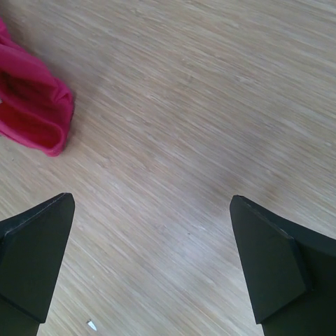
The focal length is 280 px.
remaining end effector advance to the red shirt at (14, 105) ... 19.2 cm
the red shirt at (14, 105) left/right from fingers ... left by 17.2 cm
